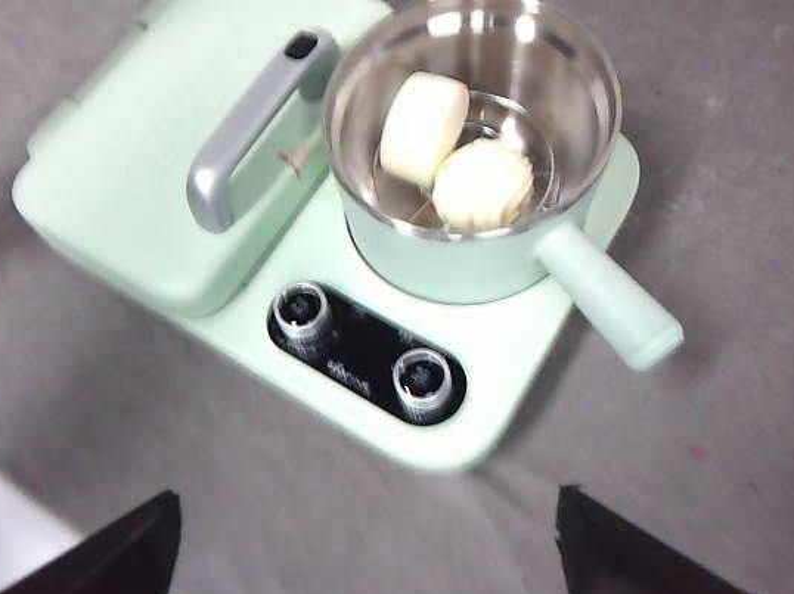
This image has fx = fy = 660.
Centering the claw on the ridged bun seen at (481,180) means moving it 6.1 cm right and 2.8 cm up.
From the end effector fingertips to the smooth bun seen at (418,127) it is 29.1 cm.
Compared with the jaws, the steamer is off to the right.
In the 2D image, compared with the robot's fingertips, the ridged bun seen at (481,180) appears higher.
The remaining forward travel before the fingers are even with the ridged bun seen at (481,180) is 26.4 cm.
